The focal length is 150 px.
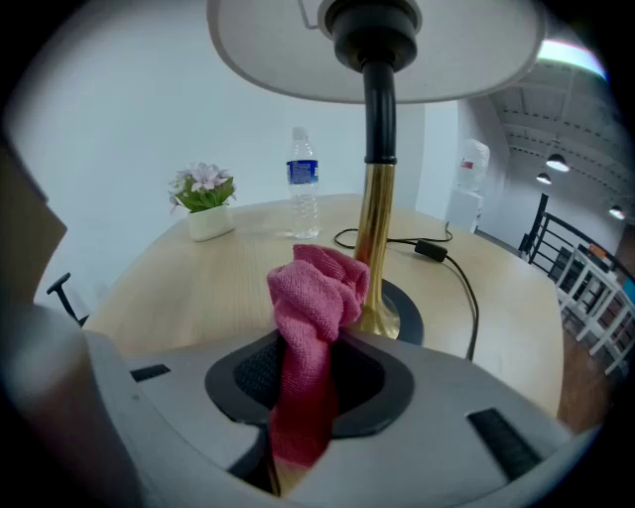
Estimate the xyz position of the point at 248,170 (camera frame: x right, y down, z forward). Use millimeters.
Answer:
(-322, -402, 648)

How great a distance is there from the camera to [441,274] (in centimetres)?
20.9

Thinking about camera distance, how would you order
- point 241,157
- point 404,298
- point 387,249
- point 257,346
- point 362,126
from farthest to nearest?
point 362,126
point 241,157
point 387,249
point 404,298
point 257,346

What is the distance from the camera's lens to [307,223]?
326mm

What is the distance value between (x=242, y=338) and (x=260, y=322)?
85 mm

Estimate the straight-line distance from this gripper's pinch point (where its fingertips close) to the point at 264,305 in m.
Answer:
0.092

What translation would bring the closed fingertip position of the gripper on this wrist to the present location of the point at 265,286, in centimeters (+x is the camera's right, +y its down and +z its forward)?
(-6.4, -0.3, 10.2)

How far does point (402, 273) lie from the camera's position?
220 mm

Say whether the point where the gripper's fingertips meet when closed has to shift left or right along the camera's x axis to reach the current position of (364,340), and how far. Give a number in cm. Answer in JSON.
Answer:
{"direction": "right", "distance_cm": 3.6}

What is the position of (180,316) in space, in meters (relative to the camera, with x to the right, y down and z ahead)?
(-0.180, 0.087, 0.152)

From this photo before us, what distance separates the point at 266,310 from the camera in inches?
6.74

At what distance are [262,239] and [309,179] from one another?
17.4 cm

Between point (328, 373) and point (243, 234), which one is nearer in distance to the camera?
point (328, 373)

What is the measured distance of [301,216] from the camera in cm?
31.7

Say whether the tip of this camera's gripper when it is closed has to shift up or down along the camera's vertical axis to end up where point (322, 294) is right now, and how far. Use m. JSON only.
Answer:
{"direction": "up", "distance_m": 0.027}

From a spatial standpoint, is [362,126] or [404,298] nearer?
[404,298]

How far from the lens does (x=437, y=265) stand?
0.231m

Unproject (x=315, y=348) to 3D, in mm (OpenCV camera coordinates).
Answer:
(1, 54, 75)

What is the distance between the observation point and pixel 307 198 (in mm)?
298

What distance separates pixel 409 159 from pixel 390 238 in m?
0.846

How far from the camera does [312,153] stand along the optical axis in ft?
0.867

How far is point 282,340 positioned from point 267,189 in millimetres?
782

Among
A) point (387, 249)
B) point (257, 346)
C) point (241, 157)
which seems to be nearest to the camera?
point (257, 346)

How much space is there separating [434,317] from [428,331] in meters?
0.027

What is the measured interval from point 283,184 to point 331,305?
784 mm

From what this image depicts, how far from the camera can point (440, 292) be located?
177mm

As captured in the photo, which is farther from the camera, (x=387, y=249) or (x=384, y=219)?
(x=387, y=249)
